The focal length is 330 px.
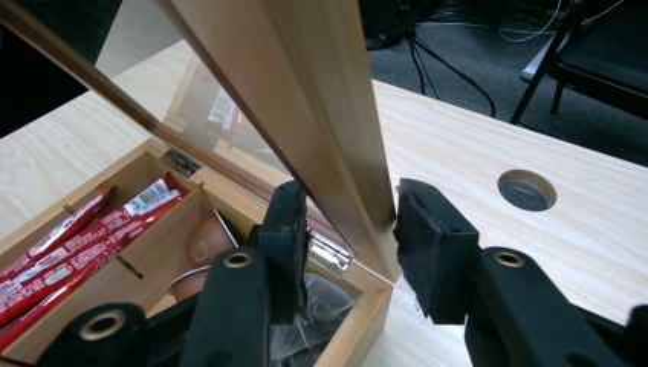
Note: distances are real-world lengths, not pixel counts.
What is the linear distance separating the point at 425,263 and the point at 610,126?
5.067 feet

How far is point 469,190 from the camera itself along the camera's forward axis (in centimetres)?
31.1

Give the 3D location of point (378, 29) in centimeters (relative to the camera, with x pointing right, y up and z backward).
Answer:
(26.8, 74.7, -161.2)

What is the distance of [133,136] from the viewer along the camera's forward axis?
15.61 inches

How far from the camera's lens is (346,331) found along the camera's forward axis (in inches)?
6.62

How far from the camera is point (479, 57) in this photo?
5.085 feet

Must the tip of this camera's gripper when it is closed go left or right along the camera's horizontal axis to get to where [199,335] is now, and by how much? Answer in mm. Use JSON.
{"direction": "left", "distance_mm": 28}

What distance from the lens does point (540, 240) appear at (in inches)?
10.72

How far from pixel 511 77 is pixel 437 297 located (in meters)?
1.65

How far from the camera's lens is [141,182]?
27.3 cm

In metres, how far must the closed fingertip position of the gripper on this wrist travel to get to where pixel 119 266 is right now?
0.17

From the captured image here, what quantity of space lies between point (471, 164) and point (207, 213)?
253 mm

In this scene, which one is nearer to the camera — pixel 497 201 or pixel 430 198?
pixel 430 198

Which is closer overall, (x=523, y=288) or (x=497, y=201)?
(x=523, y=288)

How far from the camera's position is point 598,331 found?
0.199 feet

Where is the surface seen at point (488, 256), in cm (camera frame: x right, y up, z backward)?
(3.4, -1.5, -6.8)

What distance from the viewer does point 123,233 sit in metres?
0.22

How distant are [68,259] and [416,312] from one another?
23.6 cm

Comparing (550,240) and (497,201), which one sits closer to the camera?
(550,240)

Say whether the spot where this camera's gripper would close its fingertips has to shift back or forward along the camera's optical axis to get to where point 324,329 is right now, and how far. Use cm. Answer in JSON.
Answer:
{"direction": "forward", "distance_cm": 7.2}

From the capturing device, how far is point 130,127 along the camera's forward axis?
1.336 feet

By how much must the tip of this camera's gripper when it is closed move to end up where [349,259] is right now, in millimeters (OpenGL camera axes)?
(6, -38, -82)

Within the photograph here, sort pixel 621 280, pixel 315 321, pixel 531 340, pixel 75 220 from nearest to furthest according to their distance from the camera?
pixel 531 340 < pixel 315 321 < pixel 75 220 < pixel 621 280

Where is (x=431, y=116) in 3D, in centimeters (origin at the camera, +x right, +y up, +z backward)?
(12.5, 7.6, -38.1)

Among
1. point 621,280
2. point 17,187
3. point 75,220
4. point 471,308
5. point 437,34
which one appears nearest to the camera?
point 471,308

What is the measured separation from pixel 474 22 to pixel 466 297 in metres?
2.04
